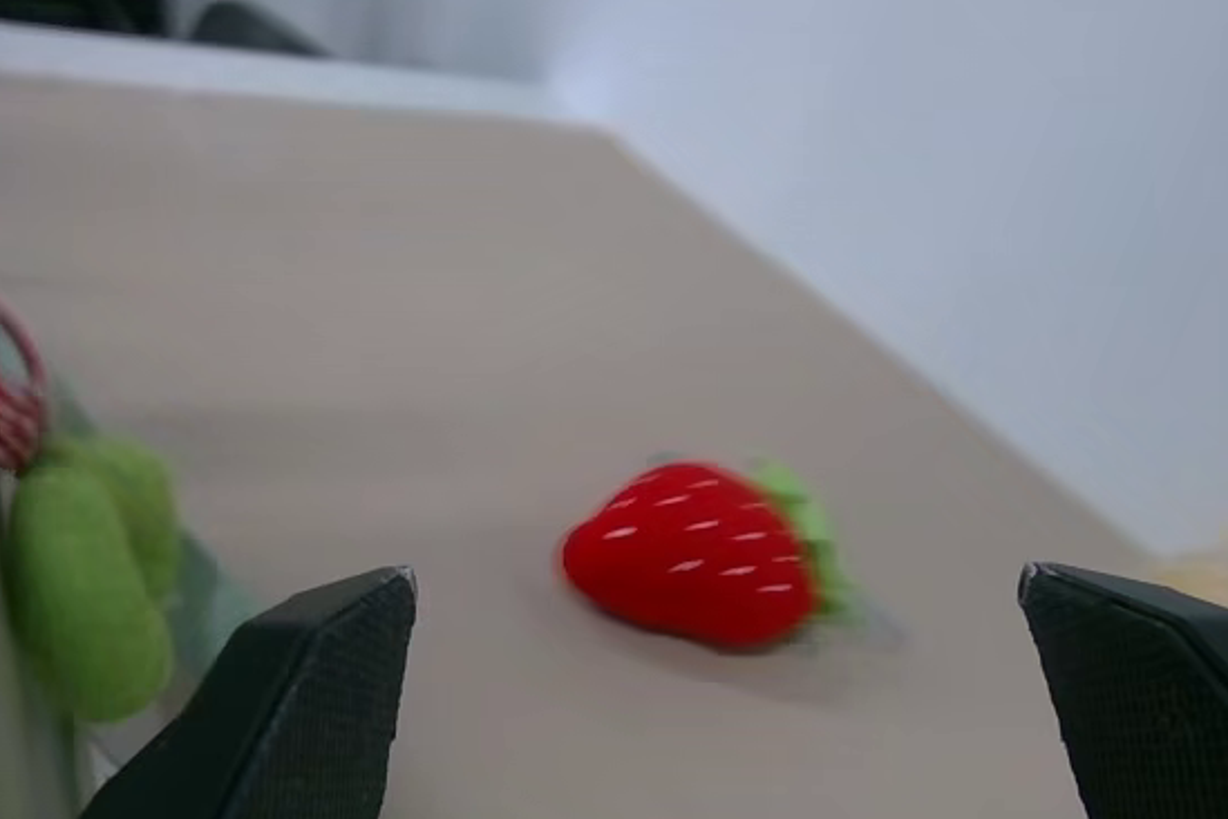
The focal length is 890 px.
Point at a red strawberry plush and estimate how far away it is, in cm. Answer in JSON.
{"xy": [687, 553], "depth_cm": 34.1}
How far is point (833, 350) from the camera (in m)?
0.64
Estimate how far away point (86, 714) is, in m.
0.17
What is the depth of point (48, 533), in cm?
16.3
